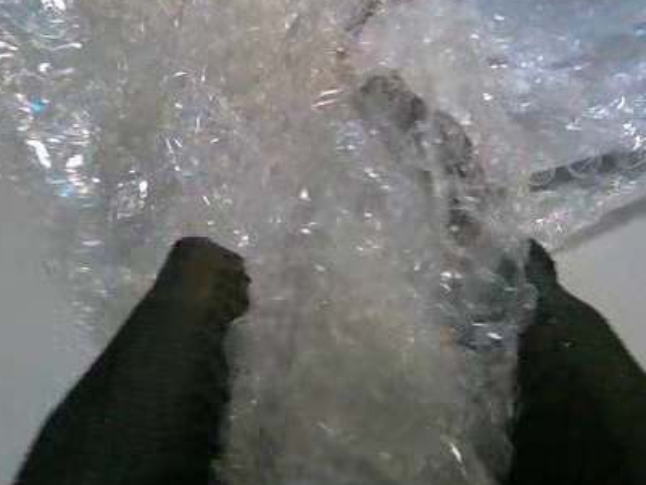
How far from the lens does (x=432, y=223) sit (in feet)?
0.275

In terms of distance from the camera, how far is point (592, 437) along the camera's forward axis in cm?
6.2

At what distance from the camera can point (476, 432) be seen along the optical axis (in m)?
0.069

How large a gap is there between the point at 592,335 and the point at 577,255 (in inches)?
2.01

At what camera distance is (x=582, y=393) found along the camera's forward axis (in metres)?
0.065

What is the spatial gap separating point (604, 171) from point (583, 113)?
0.45 inches

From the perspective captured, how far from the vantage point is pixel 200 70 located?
0.119 m

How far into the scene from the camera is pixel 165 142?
113 millimetres

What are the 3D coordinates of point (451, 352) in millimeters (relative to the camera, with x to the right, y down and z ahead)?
(14, 12, 73)

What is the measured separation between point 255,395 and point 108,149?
2.43 inches

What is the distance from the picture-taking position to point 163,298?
7.5 centimetres

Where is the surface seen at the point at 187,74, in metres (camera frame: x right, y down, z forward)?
(-0.025, -0.031, 0.119)

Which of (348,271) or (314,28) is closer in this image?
(348,271)

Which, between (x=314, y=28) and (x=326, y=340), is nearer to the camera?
(x=326, y=340)

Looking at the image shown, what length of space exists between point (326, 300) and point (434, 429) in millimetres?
19

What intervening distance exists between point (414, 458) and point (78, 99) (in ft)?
0.289

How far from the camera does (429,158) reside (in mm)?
91

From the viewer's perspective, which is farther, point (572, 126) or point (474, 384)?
point (572, 126)

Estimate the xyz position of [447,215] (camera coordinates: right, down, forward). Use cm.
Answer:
(1.6, -0.4, 8.6)

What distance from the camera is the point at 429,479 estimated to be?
0.222 ft

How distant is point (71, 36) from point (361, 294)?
7.8cm
